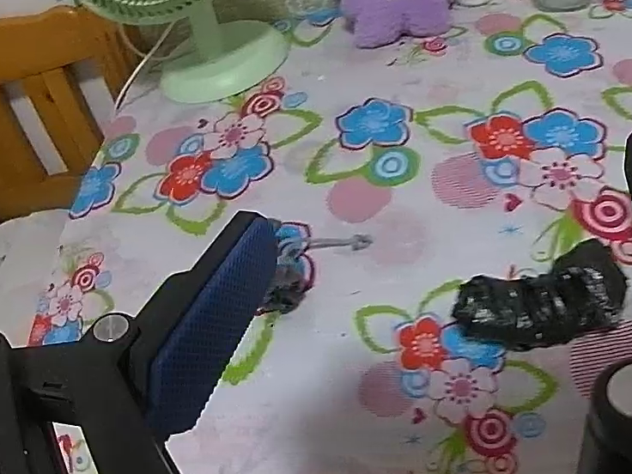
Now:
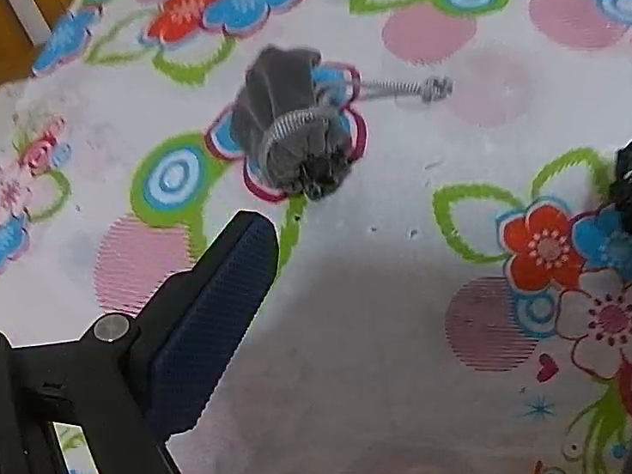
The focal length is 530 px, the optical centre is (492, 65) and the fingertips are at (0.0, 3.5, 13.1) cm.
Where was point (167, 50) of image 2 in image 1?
[176, 206]
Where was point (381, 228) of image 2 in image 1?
[322, 331]
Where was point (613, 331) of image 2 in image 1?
[461, 395]
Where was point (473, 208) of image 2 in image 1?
[380, 320]
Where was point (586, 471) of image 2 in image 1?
out of view
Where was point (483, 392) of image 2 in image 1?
[379, 429]
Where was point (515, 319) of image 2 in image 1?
[401, 387]
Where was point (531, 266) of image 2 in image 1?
[413, 355]
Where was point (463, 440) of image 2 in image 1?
[365, 458]
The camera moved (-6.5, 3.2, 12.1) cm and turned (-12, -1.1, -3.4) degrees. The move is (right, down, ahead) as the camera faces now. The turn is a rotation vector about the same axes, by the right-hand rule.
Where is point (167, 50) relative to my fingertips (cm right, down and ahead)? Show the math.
Same point in image 1: (176, 206)
Lens distortion: too large to triangulate
Depth ≈ 29.2 cm
Right of the camera ≈ -20.7 cm
Down from the camera ≈ -1.0 cm
From the fingertips = (right, down, depth) - fingertips = (-20.7, -1.0, 29.2) - (0.0, 3.5, 13.1) = (-20.7, -4.5, 16.1) cm
Between the fingers? no
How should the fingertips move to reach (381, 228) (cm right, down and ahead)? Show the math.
Same point in image 1: (322, 331)
Lens distortion: too large to triangulate
Depth ≈ 20.7 cm
Right of the camera ≈ -4.5 cm
Down from the camera ≈ 6.7 cm
From the fingertips = (right, down, depth) - fingertips = (-4.5, 6.7, 20.7) - (0.0, 3.5, 13.1) = (-4.5, 3.2, 7.6) cm
Between the fingers? no
